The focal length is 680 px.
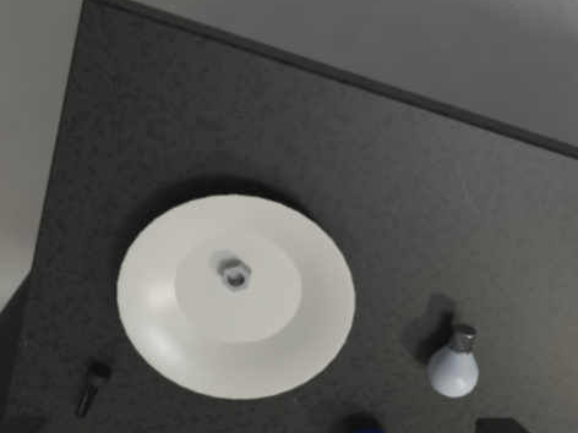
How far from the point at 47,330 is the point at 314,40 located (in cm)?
92.4

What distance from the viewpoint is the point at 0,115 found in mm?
1309

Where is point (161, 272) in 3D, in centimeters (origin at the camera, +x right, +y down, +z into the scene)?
(-7.7, 3.3, 40.9)

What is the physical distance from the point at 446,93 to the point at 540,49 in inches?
7.15

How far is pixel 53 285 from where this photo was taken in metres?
0.42

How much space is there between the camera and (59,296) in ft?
1.40

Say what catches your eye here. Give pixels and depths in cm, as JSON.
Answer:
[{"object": "bolt", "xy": [94, 381], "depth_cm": 43.5}, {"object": "plate", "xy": [241, 324], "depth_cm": 43.0}, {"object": "bulb", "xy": [454, 363], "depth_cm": 41.6}, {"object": "nut", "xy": [232, 281], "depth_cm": 41.2}]

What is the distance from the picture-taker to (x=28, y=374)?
0.45 meters

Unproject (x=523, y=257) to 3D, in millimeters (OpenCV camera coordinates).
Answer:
(141, 25, 414)

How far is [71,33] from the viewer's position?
4.081 ft

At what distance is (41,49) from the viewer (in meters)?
1.26

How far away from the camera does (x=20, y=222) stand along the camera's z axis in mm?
1403

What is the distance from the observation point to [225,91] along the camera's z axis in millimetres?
372
